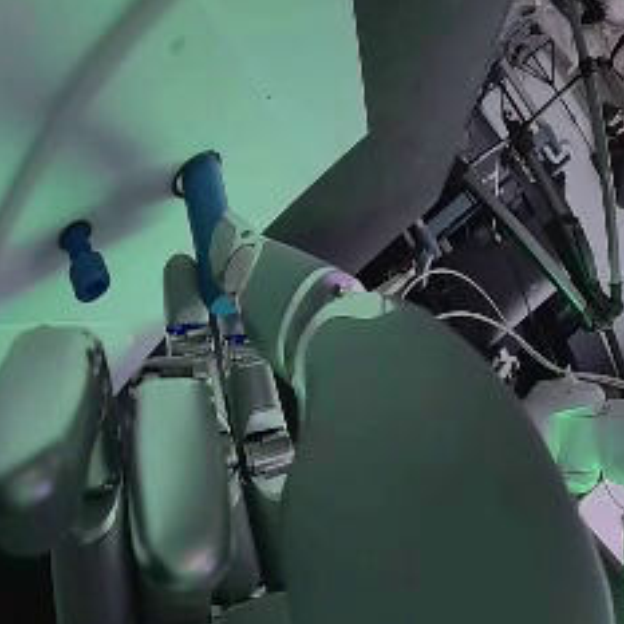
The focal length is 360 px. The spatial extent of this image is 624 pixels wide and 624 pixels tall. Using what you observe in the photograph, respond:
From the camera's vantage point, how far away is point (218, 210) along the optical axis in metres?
0.123

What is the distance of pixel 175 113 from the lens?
0.109m

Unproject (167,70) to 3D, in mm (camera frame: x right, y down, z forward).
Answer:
(-42, -58, 95)

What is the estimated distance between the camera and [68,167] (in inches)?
3.51

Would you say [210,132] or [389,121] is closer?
[210,132]

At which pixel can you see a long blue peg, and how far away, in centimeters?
(204,215), 12.2 centimeters

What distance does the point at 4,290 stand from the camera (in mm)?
99

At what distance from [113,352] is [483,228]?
4.706 feet

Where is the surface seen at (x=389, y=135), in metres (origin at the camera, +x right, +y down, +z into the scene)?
(0.058, -0.109, 0.261)

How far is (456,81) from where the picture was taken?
0.254 meters

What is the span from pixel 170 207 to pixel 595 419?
0.472 meters

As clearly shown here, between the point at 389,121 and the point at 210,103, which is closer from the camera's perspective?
the point at 210,103

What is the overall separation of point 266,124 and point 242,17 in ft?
0.171

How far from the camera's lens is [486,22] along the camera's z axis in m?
0.202

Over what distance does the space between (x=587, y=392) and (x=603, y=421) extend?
37mm

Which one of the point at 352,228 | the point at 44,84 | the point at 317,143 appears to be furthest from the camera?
the point at 352,228

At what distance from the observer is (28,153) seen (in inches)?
3.05

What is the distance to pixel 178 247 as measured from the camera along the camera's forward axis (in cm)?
17.1
